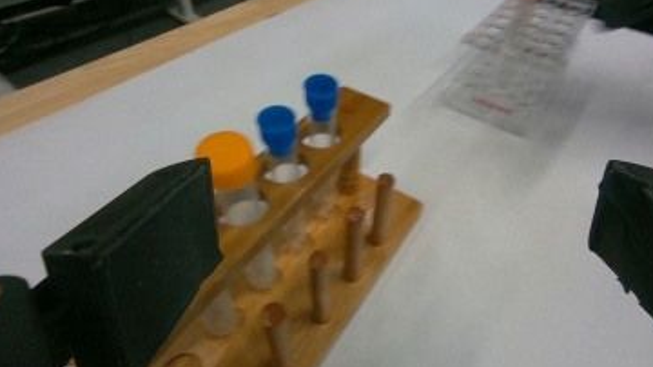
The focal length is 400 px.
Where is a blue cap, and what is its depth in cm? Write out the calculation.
Pixel: (321, 84)
Edges: (321, 73), (321, 120)
Apparent size = 120 - 73 = 47 px
True size ≈ 2.2 cm
Distance = focal length · true size / apparent size = 400 · 2.2 / 47 = 18.7 cm
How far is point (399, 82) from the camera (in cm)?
40.7
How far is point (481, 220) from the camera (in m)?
0.284
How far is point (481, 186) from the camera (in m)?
0.308
